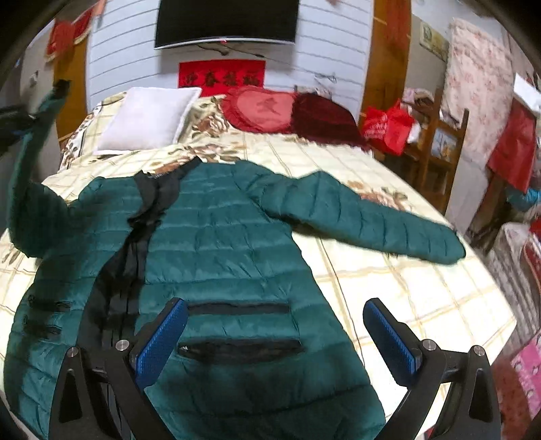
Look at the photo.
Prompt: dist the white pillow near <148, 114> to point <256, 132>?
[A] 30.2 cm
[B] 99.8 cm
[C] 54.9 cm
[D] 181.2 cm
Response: C

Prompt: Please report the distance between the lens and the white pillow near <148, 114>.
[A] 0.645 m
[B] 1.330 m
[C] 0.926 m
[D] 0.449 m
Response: A

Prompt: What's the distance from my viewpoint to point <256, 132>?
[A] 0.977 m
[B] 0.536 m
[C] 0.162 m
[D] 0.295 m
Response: A

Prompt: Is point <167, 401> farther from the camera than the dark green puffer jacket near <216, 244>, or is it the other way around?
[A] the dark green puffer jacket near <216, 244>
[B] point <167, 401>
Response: A

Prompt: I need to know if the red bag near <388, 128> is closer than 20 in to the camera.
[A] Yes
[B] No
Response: B

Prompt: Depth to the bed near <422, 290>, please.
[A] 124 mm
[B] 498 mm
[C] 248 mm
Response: C

